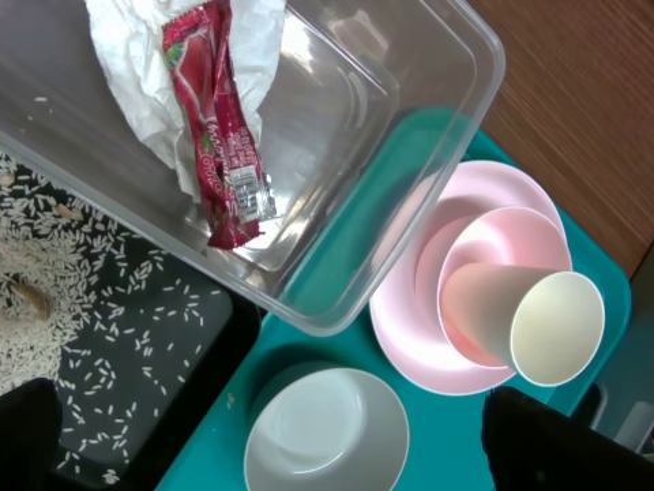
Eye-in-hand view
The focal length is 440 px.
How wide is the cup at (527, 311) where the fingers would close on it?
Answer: It measures about 6.6 cm.
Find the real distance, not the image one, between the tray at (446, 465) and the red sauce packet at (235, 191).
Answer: ~31.0 cm
